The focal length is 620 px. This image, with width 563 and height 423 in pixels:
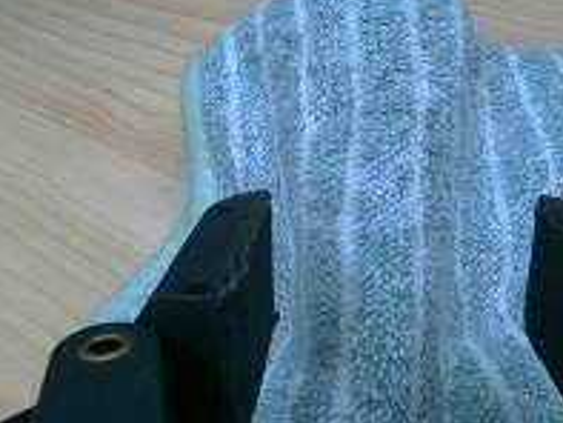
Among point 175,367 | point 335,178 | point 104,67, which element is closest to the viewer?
point 175,367

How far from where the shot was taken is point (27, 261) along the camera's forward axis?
0.178m

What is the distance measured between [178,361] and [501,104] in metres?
0.126

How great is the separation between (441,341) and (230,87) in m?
0.085

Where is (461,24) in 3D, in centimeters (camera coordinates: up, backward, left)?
(4.6, -15.0, -4.5)

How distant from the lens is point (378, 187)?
0.415 feet

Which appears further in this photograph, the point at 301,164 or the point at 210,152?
the point at 210,152

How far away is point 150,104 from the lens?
215 mm

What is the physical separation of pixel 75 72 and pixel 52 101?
16 millimetres

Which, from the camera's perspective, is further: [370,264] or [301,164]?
[301,164]

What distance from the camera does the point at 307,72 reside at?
147 millimetres

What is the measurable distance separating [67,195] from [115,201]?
0.016 m

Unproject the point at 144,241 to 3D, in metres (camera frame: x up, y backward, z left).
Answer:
(-0.008, -0.178, 0.038)

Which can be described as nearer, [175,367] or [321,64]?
[175,367]

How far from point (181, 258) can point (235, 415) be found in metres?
0.021

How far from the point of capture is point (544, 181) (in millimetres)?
145

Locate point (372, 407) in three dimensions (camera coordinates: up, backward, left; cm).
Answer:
(-3.4, -10.7, -1.6)

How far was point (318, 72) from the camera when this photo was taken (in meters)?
0.146

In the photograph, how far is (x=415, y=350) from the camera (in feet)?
0.368

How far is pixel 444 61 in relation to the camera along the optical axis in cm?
14.2

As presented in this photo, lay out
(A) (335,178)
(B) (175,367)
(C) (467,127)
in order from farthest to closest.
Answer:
(C) (467,127) > (A) (335,178) > (B) (175,367)

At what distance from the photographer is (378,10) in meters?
0.146
